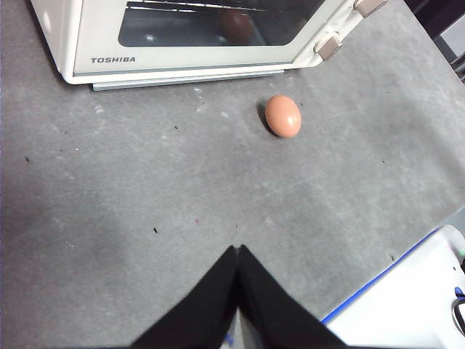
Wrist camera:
[request] i need the depth for the egg at x=283, y=116
(in mm) No need to be exact. Don't use digits.
[reply] four hundred twenty-two millimetres
[request] Test: the egg at x=283, y=116 width greater than 20 millimetres?
[reply] yep
